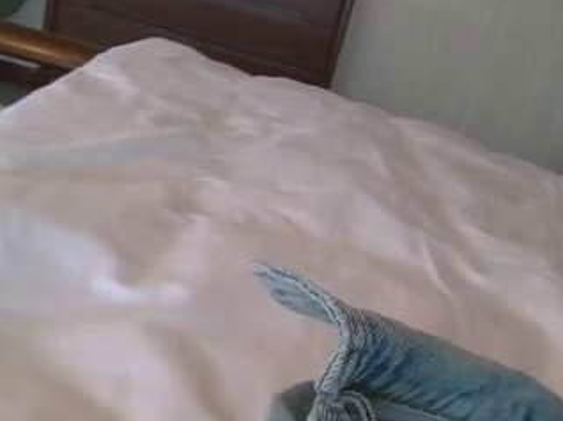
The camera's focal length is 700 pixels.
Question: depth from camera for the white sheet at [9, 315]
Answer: 15.6 inches

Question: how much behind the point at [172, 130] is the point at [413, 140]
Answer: 16.6 inches

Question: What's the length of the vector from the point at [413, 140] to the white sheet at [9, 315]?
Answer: 38.5 inches

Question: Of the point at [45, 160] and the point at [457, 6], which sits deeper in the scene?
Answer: The point at [457, 6]

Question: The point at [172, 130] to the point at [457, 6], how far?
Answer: 111.6 inches

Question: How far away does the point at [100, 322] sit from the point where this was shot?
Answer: 16.2 inches

